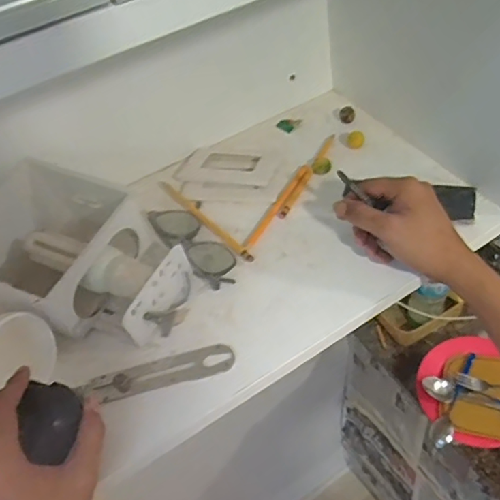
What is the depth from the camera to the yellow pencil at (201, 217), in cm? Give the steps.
Edge pixels: (161, 182), (253, 260)
Real size parallel to the image plane ≈ 13.6 cm
Size in pixels = √((253 − 161)² + (260 − 182)²) = 121 px
Focal length ≈ 540 px
Distance = focal length × real size ÷ size in pixels = 540 × 13.6 ÷ 121 = 60.7 cm
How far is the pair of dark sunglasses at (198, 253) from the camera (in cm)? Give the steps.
Edge pixels: (154, 211), (233, 283)
Real size parallel to the image plane ≈ 11.6 cm
Size in pixels = √((233 − 154)² + (283 − 211)²) = 107 px
Distance = focal length × real size ÷ size in pixels = 540 × 11.6 ÷ 107 = 58.5 cm
